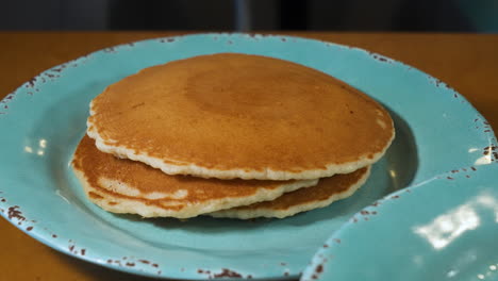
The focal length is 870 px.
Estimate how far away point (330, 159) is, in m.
0.413
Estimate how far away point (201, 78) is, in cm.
46.6
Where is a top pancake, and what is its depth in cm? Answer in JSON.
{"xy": [241, 119], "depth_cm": 42.4}
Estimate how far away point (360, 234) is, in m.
0.317
